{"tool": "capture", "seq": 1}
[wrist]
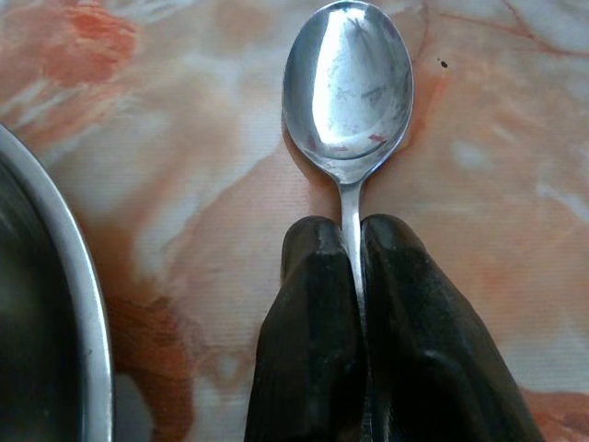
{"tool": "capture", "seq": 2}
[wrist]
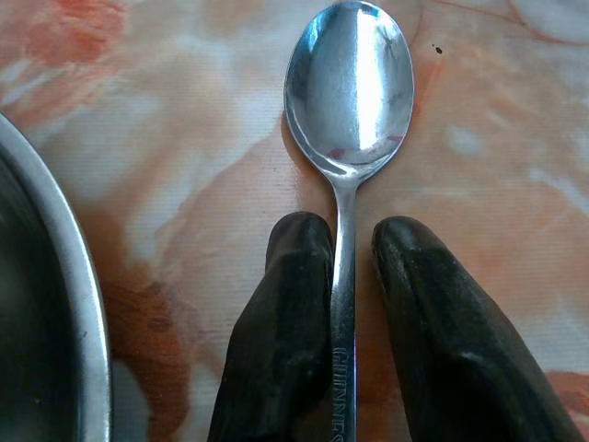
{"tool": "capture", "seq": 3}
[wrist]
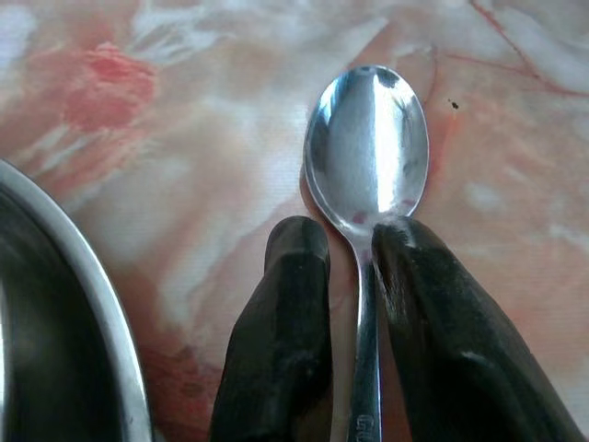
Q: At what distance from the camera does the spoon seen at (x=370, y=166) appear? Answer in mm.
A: about 128mm
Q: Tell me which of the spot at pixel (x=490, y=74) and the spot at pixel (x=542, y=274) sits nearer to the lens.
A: the spot at pixel (x=542, y=274)
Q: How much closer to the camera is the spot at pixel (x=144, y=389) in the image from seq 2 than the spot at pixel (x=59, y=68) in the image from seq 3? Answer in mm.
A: 55mm
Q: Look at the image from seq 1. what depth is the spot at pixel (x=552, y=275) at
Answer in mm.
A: about 103mm
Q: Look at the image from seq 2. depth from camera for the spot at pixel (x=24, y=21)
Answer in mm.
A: about 127mm
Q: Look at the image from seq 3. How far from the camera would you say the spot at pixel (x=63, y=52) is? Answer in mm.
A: about 144mm
